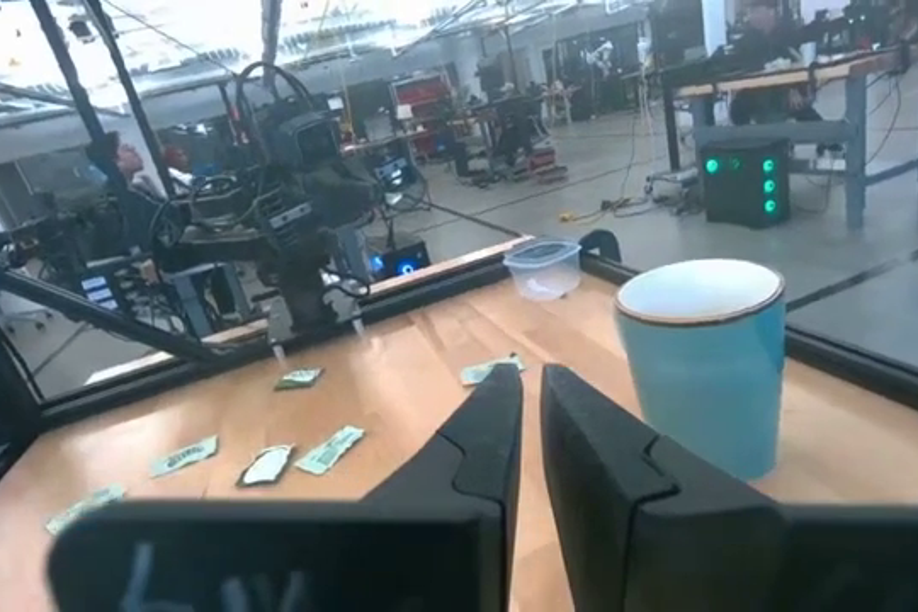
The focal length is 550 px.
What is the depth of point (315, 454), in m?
0.48
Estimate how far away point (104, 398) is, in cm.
69.9
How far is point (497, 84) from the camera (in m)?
4.62
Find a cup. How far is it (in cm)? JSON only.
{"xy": [702, 305], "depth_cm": 30.5}
